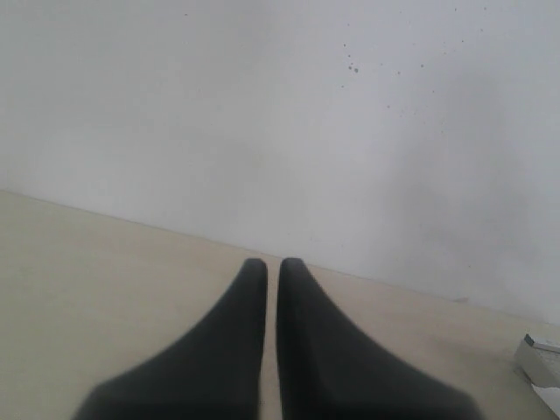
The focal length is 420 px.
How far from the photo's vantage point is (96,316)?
46.8 centimetres

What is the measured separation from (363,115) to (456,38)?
0.529ft

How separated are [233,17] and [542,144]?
0.49m

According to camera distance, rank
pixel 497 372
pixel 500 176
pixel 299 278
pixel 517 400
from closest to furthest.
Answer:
1. pixel 299 278
2. pixel 517 400
3. pixel 497 372
4. pixel 500 176

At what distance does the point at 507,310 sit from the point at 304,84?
0.52m

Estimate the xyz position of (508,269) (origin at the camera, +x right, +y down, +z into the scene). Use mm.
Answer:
(388, 128, 703)

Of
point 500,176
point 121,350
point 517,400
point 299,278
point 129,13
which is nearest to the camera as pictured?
point 299,278

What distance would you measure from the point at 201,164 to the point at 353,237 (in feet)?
0.90

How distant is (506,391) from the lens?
20.42 inches

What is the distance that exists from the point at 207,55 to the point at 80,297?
1.202ft

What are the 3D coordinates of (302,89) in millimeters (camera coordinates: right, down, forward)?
(42, -151, 627)

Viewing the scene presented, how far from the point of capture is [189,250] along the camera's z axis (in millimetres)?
659

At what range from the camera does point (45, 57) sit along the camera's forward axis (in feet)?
2.05

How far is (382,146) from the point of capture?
0.65m

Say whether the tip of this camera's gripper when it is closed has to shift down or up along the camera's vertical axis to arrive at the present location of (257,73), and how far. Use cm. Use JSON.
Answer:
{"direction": "up", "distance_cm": 20.3}

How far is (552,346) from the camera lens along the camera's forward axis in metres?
0.56

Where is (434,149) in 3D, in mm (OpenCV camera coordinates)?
(245, -64, 646)

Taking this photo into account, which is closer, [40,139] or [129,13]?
[129,13]

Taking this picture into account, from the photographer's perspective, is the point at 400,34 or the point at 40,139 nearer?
the point at 400,34

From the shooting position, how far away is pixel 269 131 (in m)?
0.65

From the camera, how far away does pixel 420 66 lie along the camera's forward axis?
2.004 ft

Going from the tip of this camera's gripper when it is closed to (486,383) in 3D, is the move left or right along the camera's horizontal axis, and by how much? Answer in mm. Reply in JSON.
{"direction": "right", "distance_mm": 262}

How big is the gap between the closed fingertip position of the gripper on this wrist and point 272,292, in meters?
0.50

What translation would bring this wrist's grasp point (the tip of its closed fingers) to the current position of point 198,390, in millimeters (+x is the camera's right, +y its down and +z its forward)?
(-9, -3, -67)

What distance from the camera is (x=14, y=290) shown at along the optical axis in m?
0.48

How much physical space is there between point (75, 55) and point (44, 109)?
0.10 metres
